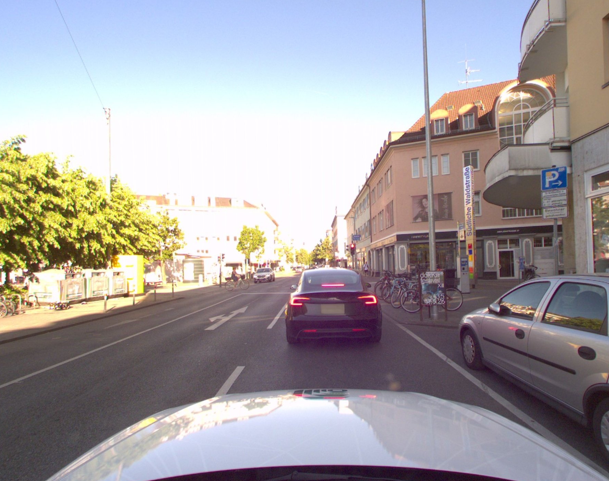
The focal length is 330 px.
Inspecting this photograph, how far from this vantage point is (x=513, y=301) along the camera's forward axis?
371 cm

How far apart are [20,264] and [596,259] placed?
18.9m

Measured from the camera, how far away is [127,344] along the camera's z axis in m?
6.99

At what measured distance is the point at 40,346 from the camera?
291 inches

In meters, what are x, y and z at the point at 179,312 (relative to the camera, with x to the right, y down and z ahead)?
(-4.53, 2.63, 12.14)

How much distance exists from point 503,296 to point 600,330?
4.90ft

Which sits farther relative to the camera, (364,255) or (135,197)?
(364,255)

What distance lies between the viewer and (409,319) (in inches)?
335

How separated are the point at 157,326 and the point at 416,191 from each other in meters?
22.7

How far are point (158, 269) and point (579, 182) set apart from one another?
3552 centimetres

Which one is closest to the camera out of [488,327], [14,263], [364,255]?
[488,327]

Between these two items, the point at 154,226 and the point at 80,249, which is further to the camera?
the point at 154,226

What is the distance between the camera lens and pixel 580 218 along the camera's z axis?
8160 mm

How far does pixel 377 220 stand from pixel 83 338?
3098cm

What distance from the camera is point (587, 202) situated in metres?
8.02

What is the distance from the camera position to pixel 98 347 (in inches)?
272

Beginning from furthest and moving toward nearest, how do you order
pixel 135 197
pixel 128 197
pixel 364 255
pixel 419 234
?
pixel 364 255
pixel 419 234
pixel 135 197
pixel 128 197

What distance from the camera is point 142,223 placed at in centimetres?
2217

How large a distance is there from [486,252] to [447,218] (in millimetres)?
3777

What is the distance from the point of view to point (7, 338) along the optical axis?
8500 millimetres

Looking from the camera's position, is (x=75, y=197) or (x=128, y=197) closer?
(x=75, y=197)

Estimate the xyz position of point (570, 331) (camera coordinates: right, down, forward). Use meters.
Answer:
(2.26, 0.77, 2.70)

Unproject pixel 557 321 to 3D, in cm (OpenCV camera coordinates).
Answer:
(235, 74, 296)
